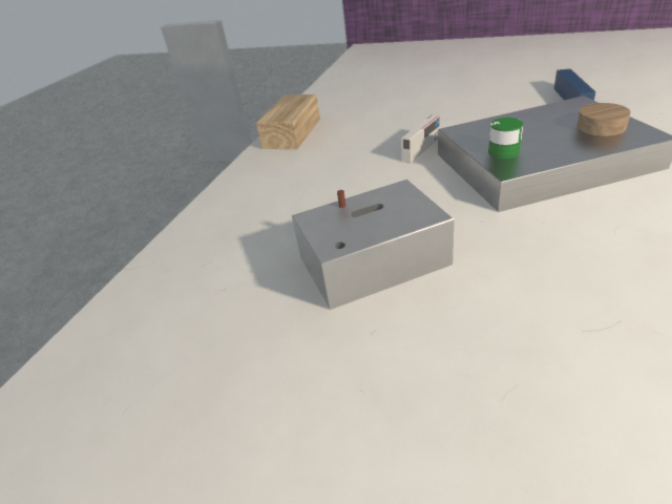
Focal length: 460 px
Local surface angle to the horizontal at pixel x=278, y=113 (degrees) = 0
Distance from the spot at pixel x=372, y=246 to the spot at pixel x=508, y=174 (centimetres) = 14.0
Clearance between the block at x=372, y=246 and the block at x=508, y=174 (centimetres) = 6.4
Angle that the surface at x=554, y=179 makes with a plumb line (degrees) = 0
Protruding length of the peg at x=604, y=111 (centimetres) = 1.4
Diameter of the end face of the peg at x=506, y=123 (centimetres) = 2.5
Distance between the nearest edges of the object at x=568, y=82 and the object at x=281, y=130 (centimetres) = 27.7
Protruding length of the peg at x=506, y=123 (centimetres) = 2.4
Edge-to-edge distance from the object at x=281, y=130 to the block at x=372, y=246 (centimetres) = 18.5
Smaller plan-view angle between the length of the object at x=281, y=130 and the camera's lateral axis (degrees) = 74
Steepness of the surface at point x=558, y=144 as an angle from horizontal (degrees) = 0
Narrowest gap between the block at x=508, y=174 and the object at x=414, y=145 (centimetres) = 1.5
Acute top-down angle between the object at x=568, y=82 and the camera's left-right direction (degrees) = 86
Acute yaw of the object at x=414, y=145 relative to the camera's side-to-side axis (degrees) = 53
